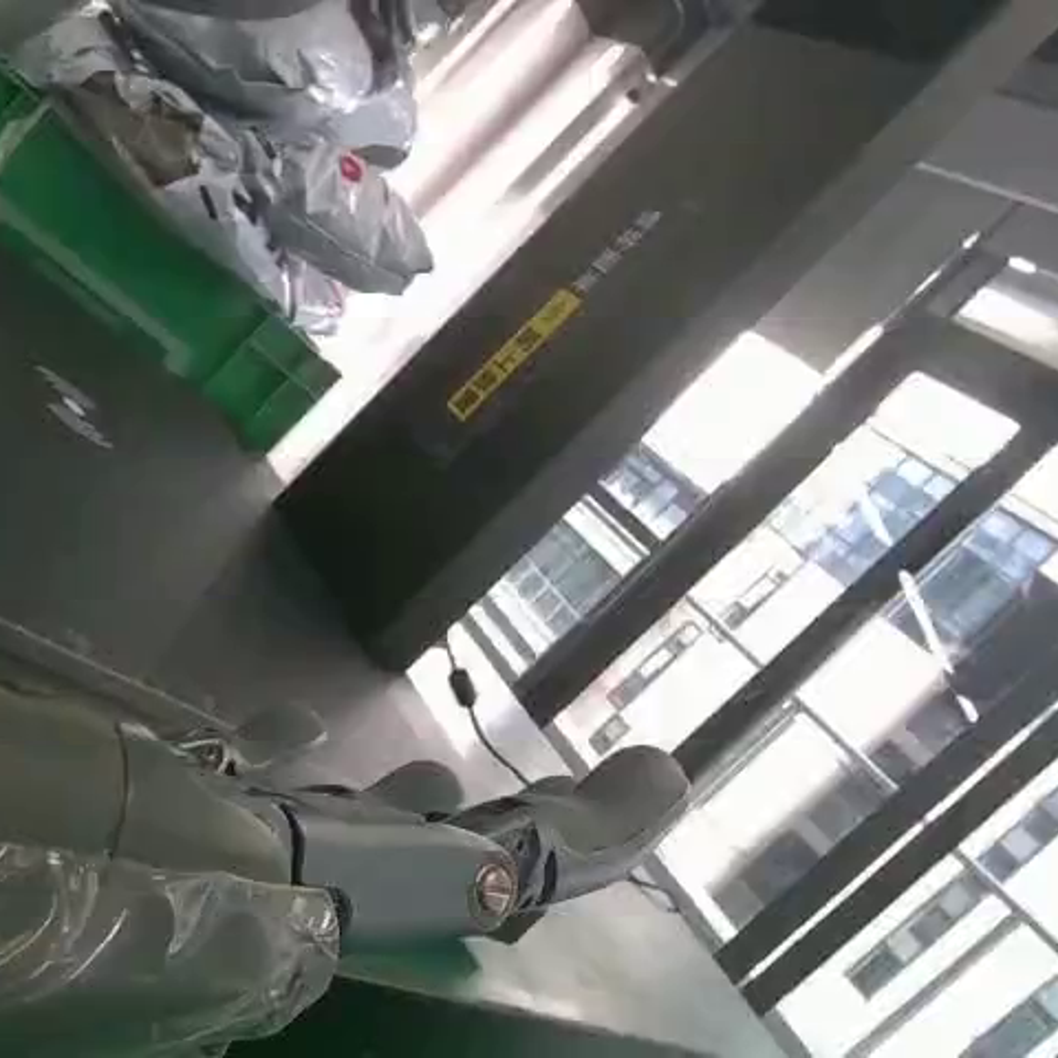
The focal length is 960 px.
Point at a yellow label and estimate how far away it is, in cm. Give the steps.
Location: (466, 402)
Opposite edges: (452, 415), (574, 293)
Size in pixels = √((574 - 452)² + (415 - 293)²) = 173 px
Physical size ≈ 9.2 cm
Depth = focal length × physical size / size in pixels = 960 × 9.2 / 173 = 51.1 cm
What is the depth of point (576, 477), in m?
0.476
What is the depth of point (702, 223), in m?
0.485
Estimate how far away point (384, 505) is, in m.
0.516
